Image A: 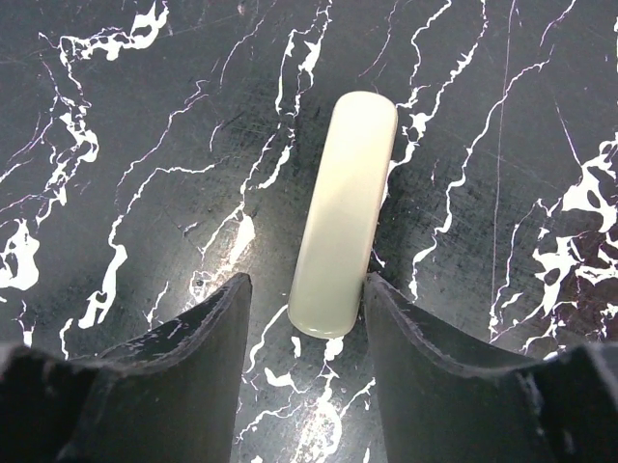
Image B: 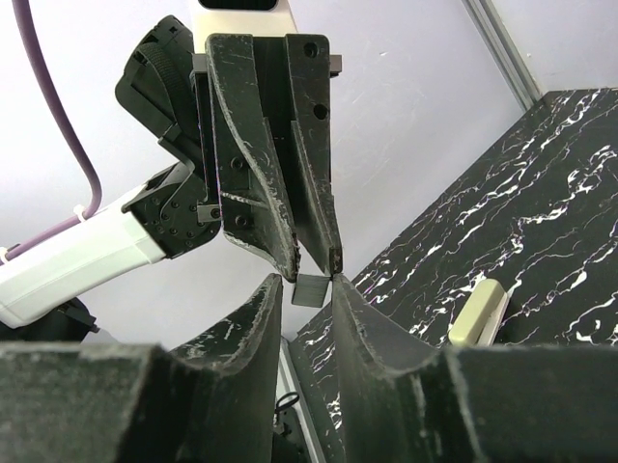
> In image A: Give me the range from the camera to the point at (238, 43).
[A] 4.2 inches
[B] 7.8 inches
B
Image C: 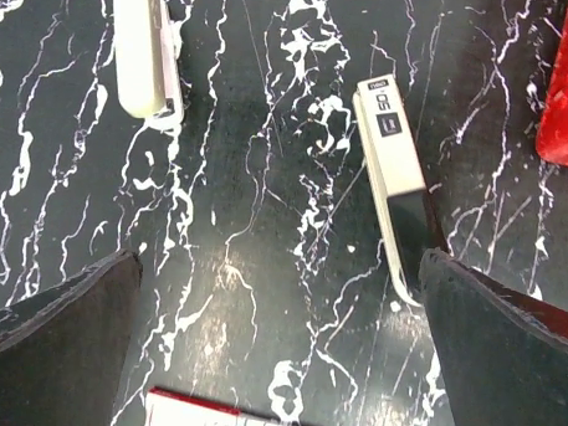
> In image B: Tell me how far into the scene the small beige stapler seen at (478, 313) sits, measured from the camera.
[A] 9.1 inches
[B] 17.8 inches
B
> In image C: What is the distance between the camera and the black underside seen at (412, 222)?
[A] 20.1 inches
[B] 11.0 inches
B
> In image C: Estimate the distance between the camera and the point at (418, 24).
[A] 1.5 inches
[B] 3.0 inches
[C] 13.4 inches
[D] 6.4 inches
C
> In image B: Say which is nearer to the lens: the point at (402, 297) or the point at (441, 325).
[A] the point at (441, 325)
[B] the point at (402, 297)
A
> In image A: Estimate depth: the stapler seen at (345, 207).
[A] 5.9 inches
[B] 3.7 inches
A
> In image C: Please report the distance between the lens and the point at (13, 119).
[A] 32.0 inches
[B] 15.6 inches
B
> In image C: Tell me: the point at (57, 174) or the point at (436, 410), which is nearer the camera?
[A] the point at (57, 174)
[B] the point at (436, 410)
B
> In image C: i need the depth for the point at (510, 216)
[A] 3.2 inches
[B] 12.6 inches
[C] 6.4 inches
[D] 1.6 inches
B
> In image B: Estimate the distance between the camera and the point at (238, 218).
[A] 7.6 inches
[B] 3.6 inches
A
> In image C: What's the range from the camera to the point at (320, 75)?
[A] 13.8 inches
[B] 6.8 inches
A
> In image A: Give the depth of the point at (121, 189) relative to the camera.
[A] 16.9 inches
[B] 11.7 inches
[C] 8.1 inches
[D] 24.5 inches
C
